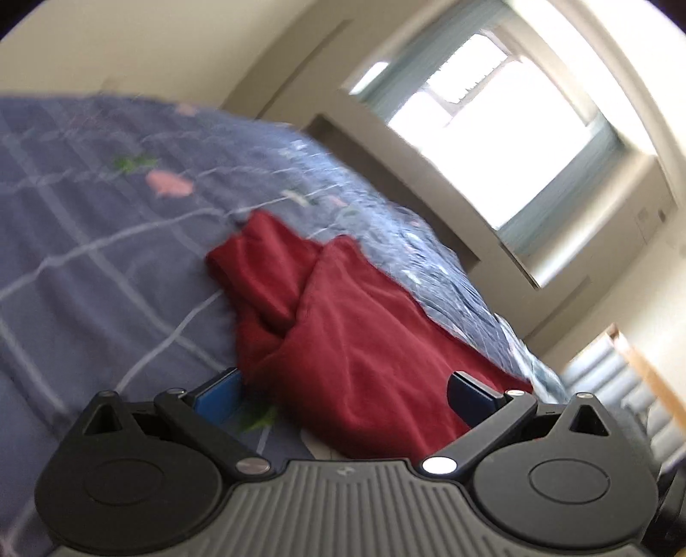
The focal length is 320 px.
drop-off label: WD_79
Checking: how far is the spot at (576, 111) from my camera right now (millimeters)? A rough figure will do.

Looks like 1856 millimetres.

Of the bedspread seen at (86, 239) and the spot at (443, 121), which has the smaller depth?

Pretty sure it's the bedspread seen at (86, 239).

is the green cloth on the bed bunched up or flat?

Bunched up, but it's red, not green.

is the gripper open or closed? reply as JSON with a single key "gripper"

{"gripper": "open"}

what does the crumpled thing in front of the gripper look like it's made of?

It looks like soft woven or knit fabric.

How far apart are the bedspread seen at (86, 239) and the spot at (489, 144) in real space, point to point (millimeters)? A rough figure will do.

That's roughly 2663 millimetres.

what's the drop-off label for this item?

WD_79

